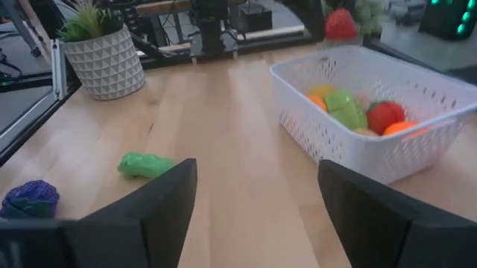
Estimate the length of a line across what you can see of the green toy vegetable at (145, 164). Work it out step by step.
Real span ≈ 2.9 cm
Edge pixels: (144, 177), (147, 154)
Apparent span = √((147 - 144)² + (177 - 154)²) = 23 px
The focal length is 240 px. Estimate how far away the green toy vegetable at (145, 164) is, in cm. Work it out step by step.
Distance from the camera = focal length · real span / apparent span = 240 · 2.9 / 23 = 30.3 cm
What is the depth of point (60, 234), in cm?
3.3
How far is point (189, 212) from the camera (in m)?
0.092
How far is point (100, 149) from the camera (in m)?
0.379
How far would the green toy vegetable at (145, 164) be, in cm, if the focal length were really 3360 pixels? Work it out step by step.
Distance from the camera = focal length · real span / apparent span = 3360 · 2.9 / 23 = 423.7 cm
